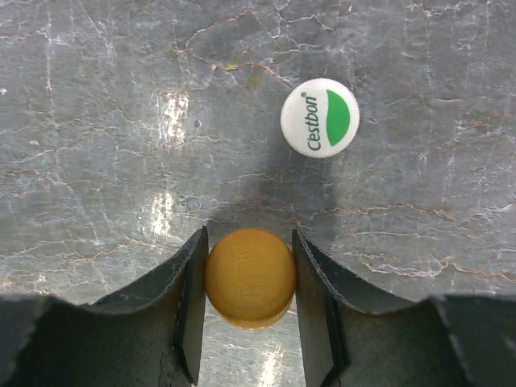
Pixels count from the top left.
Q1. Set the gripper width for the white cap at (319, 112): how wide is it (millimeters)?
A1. 31

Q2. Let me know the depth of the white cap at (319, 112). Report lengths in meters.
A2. 0.127

